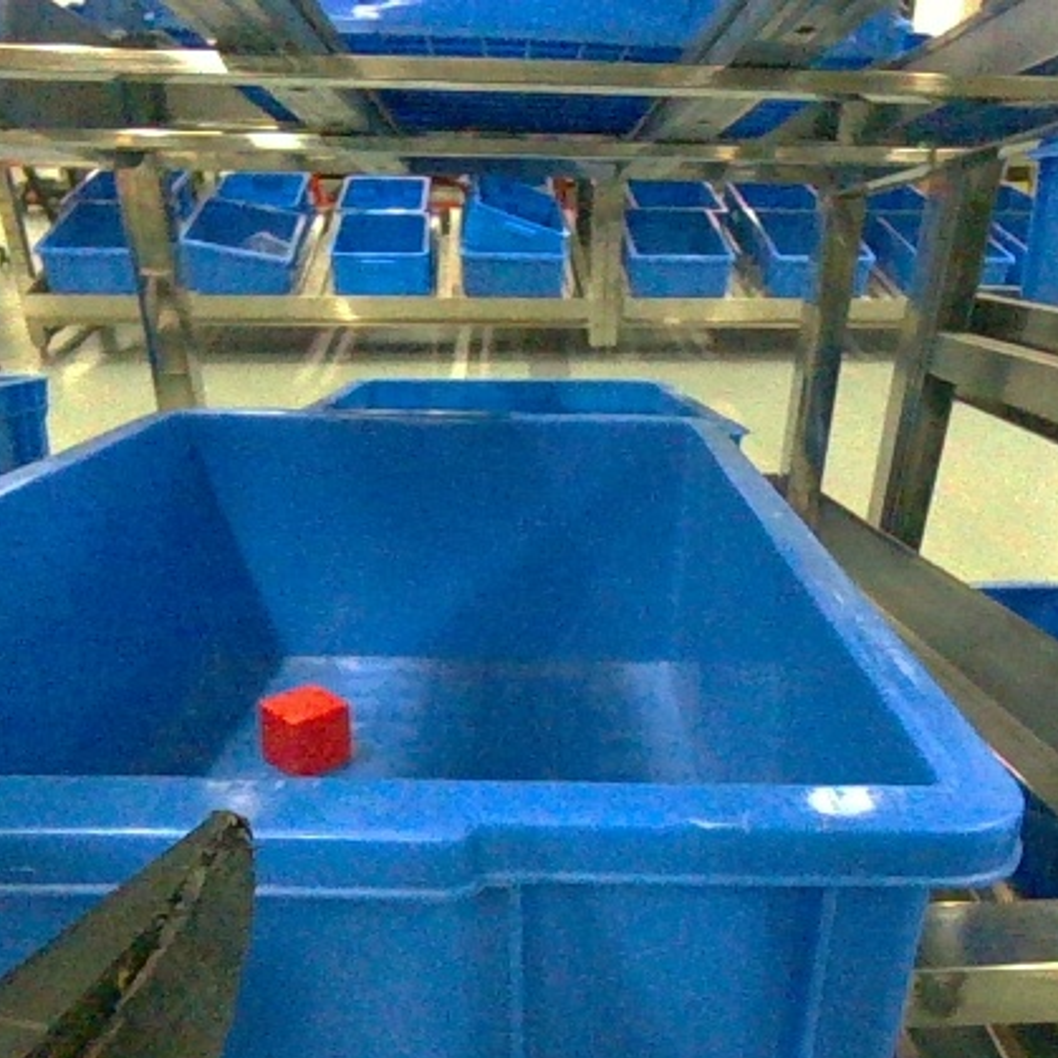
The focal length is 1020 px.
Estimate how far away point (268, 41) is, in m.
0.454
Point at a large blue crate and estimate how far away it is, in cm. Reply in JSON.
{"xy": [587, 935], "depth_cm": 21.9}
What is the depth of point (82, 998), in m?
0.072
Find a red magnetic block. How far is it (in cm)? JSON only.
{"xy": [304, 725], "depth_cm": 53.2}
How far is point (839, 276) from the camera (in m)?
0.985
